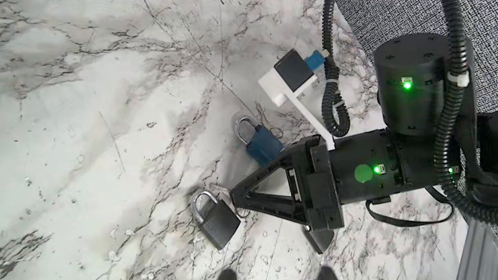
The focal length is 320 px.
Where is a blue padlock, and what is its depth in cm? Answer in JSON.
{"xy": [263, 146], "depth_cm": 36.2}
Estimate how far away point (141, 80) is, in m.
0.317
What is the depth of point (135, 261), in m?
0.254
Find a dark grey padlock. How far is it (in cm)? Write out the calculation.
Position in the image: (218, 221)
Opposite edges: (193, 194), (231, 237)
Size in the image = √((231 - 193)² + (237 - 194)²) = 57 px
Actual size ≈ 5.1 cm
Distance = focal length × actual size / size in the image = 320 × 5.1 / 57 = 28.6 cm
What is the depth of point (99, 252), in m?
0.242
